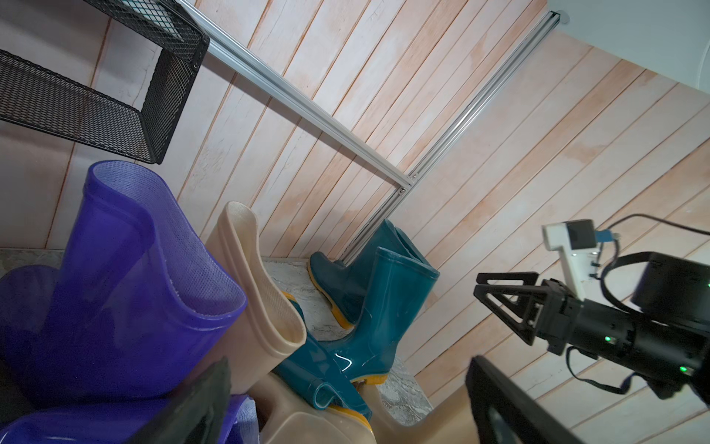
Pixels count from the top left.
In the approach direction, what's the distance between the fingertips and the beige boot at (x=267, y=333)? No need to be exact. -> approximately 3 in
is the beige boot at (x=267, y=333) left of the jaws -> yes
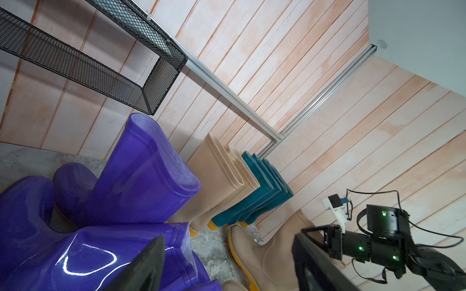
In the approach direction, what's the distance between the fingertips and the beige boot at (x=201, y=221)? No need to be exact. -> approximately 11 in
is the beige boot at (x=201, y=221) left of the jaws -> yes
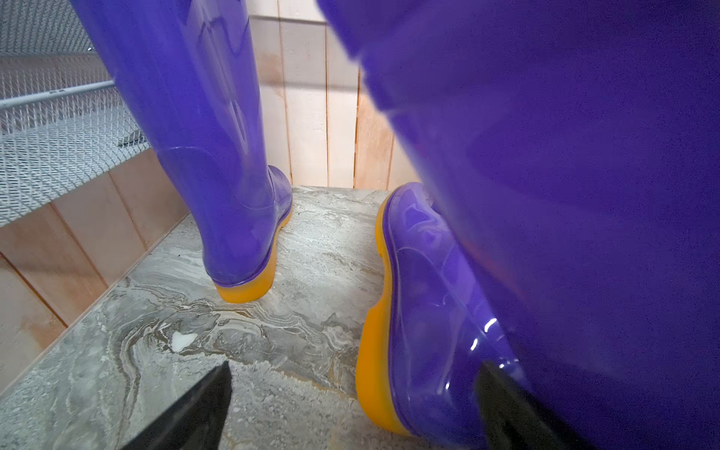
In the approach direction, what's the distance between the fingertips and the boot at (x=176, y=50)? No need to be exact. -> approximately 4 in
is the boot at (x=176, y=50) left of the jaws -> yes
